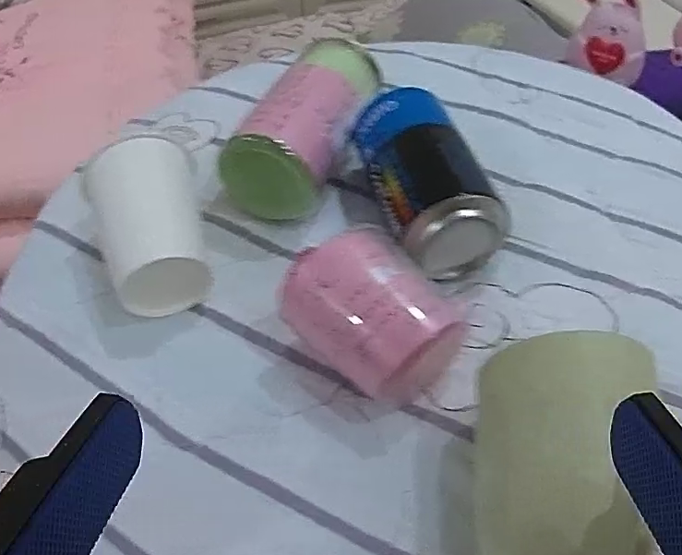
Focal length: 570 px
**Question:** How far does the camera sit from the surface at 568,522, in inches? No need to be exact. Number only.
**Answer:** 6

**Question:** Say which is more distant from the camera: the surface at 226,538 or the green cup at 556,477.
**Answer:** surface at 226,538

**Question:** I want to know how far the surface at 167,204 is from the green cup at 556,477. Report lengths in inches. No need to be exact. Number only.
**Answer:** 9

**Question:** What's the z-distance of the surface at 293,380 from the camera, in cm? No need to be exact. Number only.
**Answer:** 28

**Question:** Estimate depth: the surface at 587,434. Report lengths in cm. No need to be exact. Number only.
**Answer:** 18

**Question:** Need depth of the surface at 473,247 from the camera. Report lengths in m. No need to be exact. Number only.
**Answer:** 0.30

